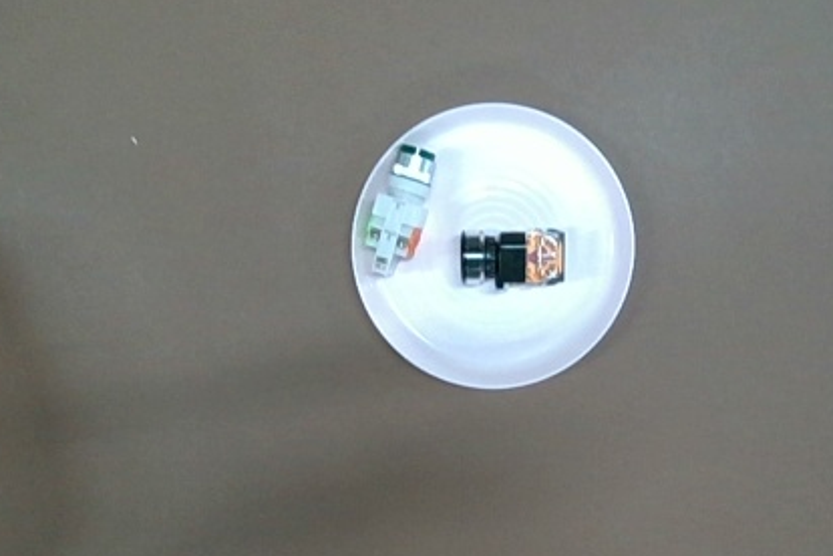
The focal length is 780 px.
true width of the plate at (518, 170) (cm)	18.5
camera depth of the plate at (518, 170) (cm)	51.4
